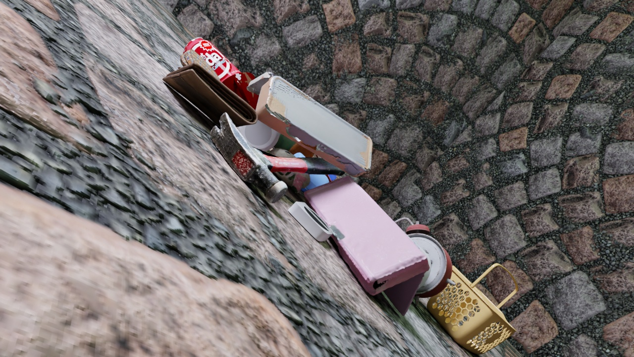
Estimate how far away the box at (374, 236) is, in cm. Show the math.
Edge pixels: (306, 190), (410, 304)
True size ≈ 23.3 cm
Apparent size = √((410 − 306)² + (304 − 190)²) = 154 px
Focal length ≈ 450 px
Depth = focal length × true size ÷ apparent size = 450 × 23.3 ÷ 154 = 68.1 cm
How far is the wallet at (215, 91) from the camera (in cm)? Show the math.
Edge pixels: (176, 69), (247, 125)
True size ≈ 12.8 cm
Apparent size = √((247 − 176)² + (125 − 69)²) = 90 px
Depth = focal length × true size ÷ apparent size = 450 × 12.8 ÷ 90 = 64.0 cm
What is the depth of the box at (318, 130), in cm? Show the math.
Edge pixels: (248, 85), (370, 167)
True size ≈ 24.1 cm
Apparent size = √((370 − 248)² + (167 − 85)²) = 147 px
Depth = focal length × true size ÷ apparent size = 450 × 24.1 ÷ 147 = 73.8 cm
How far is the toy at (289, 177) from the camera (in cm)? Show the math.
Edge pixels: (274, 148), (302, 189)
True size ≈ 8.5 cm
Apparent size = √((302 − 274)² + (189 − 148)²) = 50 px
Depth = focal length × true size ÷ apparent size = 450 × 8.5 ÷ 50 = 76.5 cm
